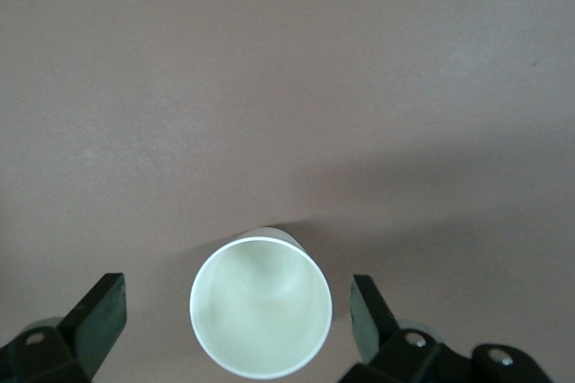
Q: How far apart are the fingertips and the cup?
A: The fingertips are 12.6 cm from the cup.
